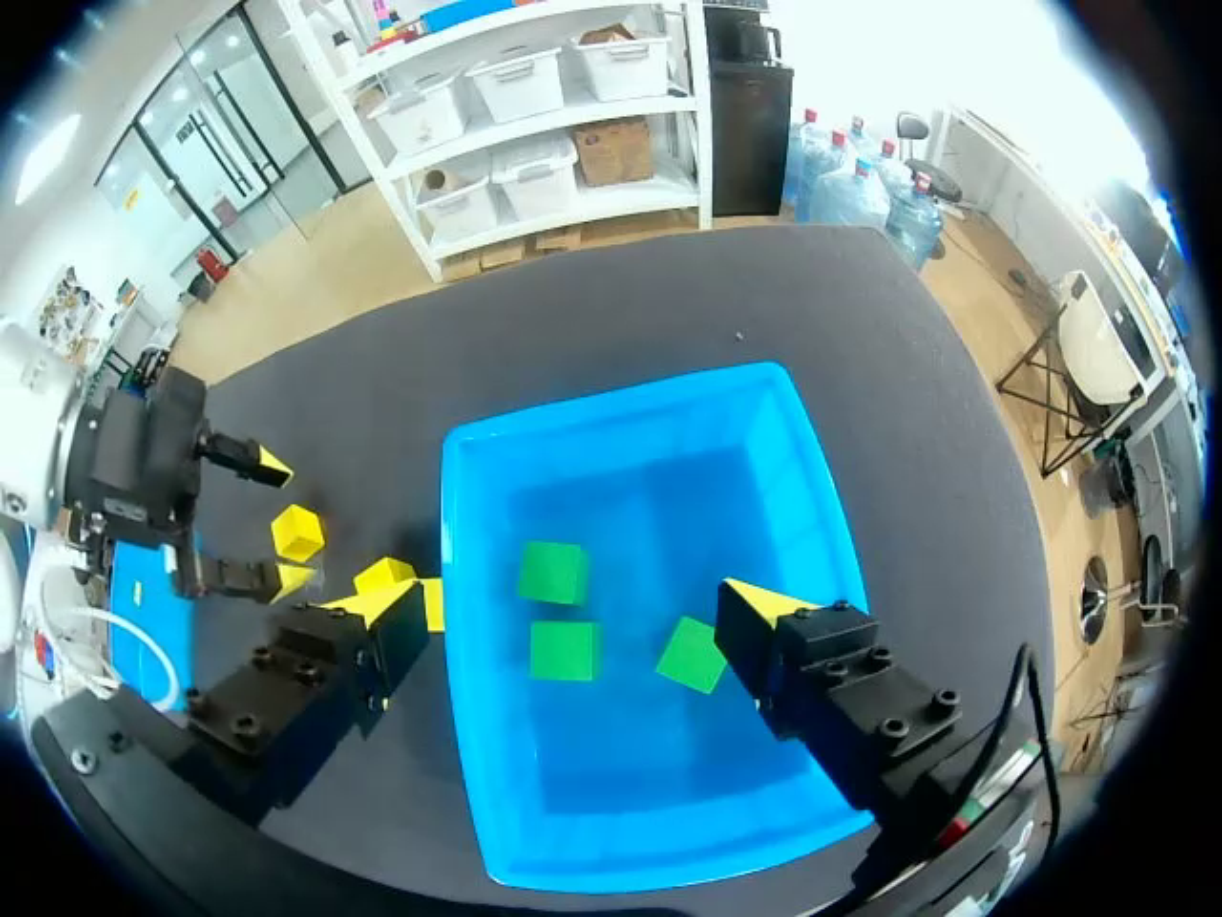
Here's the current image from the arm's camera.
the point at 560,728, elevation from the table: 0 centimeters
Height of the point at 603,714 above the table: 0 centimeters
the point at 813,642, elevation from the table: 15 centimeters
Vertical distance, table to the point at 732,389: 6 centimeters
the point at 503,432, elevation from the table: 7 centimeters
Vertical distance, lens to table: 23 centimeters
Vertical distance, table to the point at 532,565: 3 centimeters
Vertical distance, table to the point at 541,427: 7 centimeters
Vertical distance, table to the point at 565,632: 4 centimeters
